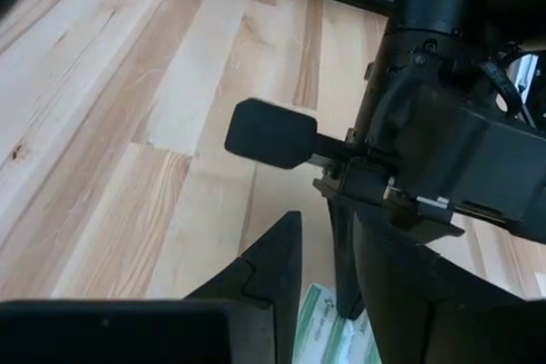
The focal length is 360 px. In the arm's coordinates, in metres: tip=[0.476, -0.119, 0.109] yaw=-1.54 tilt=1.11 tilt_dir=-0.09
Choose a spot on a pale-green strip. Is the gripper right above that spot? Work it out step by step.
Pale-green strip: pixel (313, 295)
Going straight down, the gripper lands at: (269, 345)
Offset right in the image ~ 0.025 m
Offset up in the image ~ 0.028 m
Image right, in the arm's axes = (cos(yaw), sin(yaw)) = (cos(-1.54), sin(-1.54)) = (0.031, -1.000)
Image up, in the arm's axes = (-sin(yaw), cos(yaw)) = (1.000, 0.031)
Move = offset right * image right + offset up * image up = 0.025 * (0.031, -1.000) + 0.028 * (1.000, 0.031) = (0.029, -0.024) m
Target = tip + move = (0.476, -0.119) + (0.029, -0.024) = (0.505, -0.143) m
Length of the move = sqrt(0.029**2 + (-0.024)**2) = 0.038 m
Lined up (within 0.02 m)? 0.038 >= 0.02, so no
